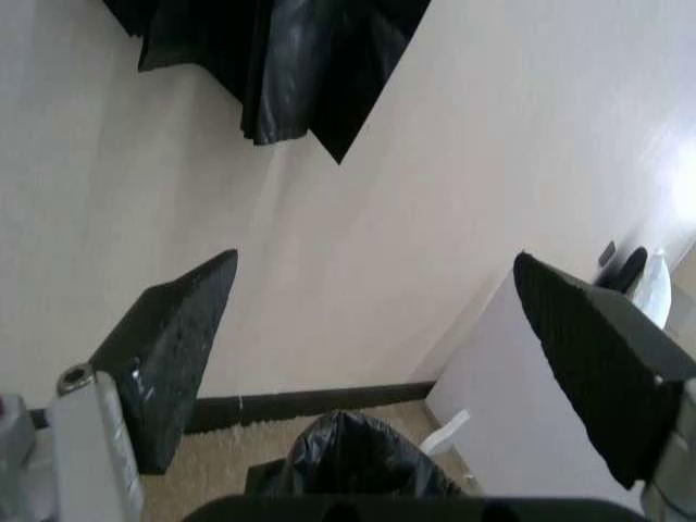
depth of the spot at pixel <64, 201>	312 mm
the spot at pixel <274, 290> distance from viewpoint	522 mm
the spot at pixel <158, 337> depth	80 mm
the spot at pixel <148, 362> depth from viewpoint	76 mm
